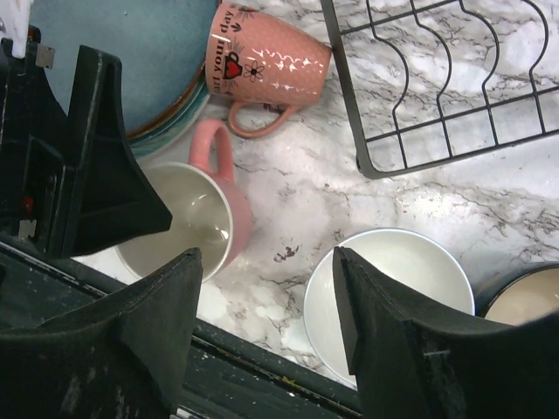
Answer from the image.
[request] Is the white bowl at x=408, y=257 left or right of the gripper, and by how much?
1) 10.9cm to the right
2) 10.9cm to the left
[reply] 1
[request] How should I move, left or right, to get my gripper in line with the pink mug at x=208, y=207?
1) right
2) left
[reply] 2
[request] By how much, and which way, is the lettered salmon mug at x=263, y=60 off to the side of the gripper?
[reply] 0.7cm to the left
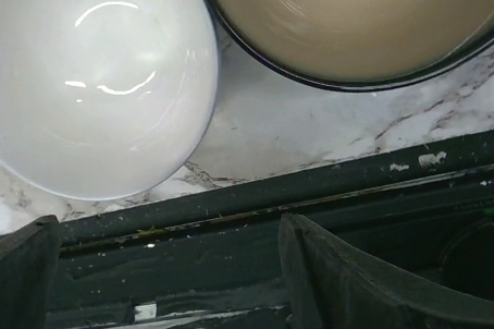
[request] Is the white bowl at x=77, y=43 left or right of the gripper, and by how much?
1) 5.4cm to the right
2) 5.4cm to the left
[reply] 2
